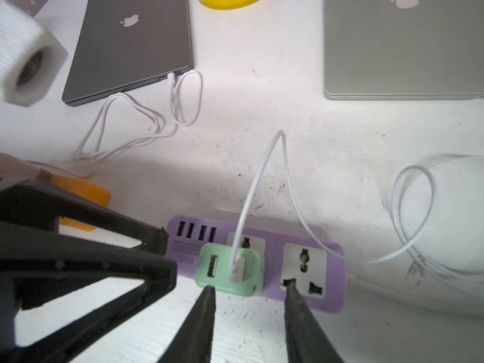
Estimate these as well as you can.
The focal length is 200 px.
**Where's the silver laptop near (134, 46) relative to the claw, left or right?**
left

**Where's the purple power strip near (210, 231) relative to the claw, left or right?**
left

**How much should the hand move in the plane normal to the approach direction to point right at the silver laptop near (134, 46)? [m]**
0.192 meters left / 0.124 meters up

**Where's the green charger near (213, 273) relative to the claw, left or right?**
left

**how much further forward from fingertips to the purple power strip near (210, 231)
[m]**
0.084 meters

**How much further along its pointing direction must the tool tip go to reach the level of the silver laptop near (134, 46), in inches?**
13.2 inches

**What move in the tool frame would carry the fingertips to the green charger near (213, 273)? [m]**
0.022 meters left / 0.022 meters down / 0.031 meters forward

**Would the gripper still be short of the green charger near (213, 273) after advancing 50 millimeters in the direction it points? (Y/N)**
N

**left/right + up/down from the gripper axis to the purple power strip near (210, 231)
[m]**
0.033 meters left / 0.034 meters down

